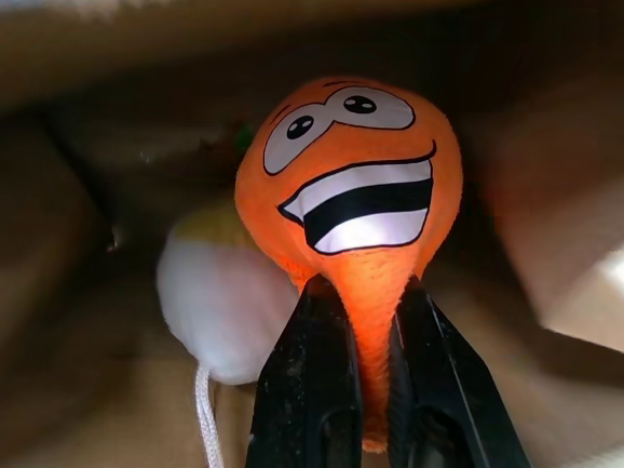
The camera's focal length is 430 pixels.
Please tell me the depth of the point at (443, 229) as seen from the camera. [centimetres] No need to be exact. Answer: approximately 9 centimetres
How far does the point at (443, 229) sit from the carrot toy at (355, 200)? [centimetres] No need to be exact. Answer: approximately 2 centimetres
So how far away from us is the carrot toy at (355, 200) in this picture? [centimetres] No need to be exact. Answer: approximately 8 centimetres
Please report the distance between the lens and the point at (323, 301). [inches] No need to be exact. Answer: approximately 3 inches
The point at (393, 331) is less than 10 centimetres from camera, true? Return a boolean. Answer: true
